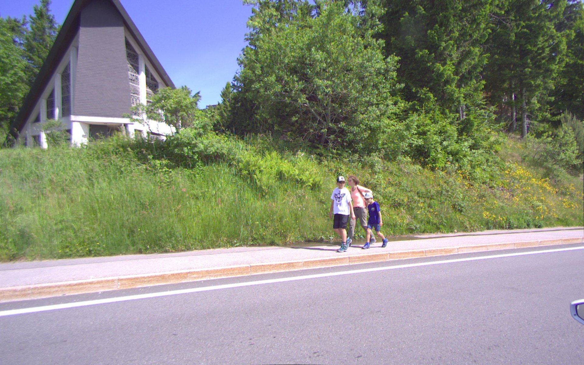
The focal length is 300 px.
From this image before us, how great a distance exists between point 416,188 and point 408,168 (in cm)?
130

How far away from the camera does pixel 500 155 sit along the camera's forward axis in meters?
16.7

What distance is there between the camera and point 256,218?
815 centimetres

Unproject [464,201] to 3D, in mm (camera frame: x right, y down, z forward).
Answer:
(6388, 605, 11232)

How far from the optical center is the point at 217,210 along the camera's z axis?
7.99 m

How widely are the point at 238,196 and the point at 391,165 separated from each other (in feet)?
22.9

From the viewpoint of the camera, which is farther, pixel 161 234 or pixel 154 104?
pixel 154 104

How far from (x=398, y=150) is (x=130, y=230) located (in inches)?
432

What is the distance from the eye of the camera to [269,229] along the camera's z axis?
8103 mm

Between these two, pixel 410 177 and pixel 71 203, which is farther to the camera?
pixel 410 177

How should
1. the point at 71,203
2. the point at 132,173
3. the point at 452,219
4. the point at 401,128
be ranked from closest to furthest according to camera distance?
1. the point at 71,203
2. the point at 132,173
3. the point at 452,219
4. the point at 401,128

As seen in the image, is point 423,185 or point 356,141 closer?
point 423,185

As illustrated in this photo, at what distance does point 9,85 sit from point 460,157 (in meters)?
28.7

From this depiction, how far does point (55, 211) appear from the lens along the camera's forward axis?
679 cm

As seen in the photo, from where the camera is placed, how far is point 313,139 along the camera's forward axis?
43.2ft

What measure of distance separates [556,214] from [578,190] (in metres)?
4.89

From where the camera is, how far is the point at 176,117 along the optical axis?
9183mm

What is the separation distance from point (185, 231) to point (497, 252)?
288 inches

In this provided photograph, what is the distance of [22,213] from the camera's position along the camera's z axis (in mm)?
6218

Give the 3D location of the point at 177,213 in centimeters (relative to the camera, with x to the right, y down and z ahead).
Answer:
(-301, 72, 775)

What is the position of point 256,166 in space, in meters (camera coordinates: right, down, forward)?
(-1.19, -0.56, 9.41)

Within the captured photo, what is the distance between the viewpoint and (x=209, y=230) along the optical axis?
736cm

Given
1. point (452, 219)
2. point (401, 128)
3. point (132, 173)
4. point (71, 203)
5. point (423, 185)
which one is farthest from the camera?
point (401, 128)
